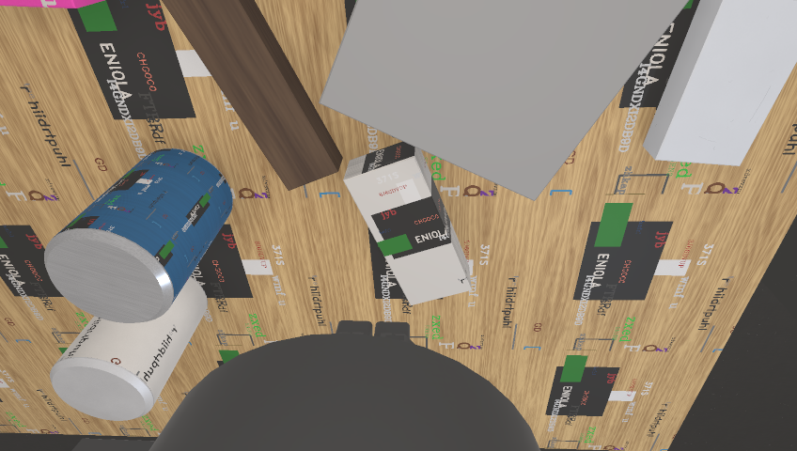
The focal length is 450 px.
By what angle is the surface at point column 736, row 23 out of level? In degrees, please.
0 degrees

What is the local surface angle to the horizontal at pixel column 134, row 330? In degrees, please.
90 degrees

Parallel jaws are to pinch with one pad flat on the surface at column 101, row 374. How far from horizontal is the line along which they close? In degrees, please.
89 degrees

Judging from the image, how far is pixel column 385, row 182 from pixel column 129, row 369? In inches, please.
8.9 inches

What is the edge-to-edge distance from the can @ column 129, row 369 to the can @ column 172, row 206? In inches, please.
1.9 inches

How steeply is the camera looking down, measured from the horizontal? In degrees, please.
55 degrees

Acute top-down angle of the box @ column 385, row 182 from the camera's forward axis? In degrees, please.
27 degrees

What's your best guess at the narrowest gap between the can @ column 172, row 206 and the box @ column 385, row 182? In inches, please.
3.8 inches

